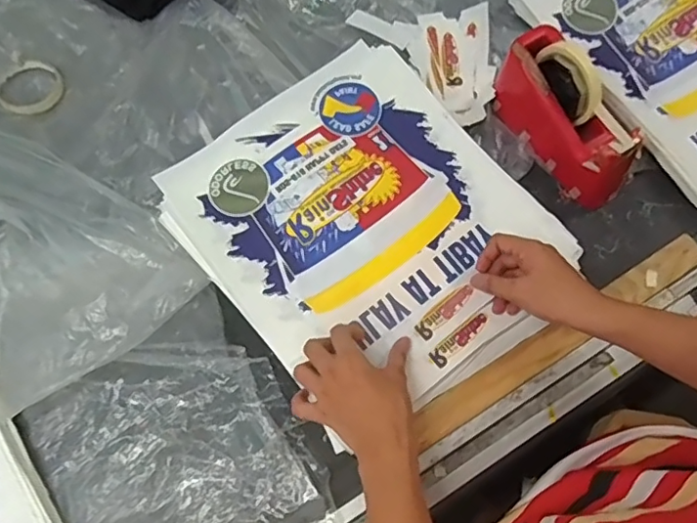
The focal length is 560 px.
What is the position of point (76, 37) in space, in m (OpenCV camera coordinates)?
(-0.379, -0.312, 0.821)

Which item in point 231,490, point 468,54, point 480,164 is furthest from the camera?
point 468,54

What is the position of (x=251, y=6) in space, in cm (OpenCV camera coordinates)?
(-13.3, -35.3, 79.8)

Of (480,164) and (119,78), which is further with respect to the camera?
(119,78)

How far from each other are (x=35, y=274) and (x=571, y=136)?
0.638 meters

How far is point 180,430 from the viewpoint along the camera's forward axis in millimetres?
616

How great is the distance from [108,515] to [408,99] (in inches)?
23.05

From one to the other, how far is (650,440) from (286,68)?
2.073 feet

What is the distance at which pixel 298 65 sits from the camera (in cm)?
77.2

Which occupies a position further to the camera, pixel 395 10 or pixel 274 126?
pixel 395 10

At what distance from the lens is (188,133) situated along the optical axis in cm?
75.1

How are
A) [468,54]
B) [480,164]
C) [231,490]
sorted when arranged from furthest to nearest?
1. [468,54]
2. [480,164]
3. [231,490]

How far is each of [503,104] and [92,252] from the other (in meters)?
0.526

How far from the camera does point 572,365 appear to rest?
0.591 metres

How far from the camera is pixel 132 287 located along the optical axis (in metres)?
0.650

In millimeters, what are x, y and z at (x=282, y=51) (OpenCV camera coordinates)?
(-89, -284, 775)

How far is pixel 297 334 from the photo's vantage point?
61.2 cm

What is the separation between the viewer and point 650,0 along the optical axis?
0.735 meters

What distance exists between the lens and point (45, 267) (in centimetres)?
66.8

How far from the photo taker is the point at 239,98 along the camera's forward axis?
0.758 meters

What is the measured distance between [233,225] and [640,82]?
54.2 cm

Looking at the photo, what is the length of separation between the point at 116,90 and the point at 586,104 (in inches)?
23.62

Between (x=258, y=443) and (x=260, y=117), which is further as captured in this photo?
(x=260, y=117)
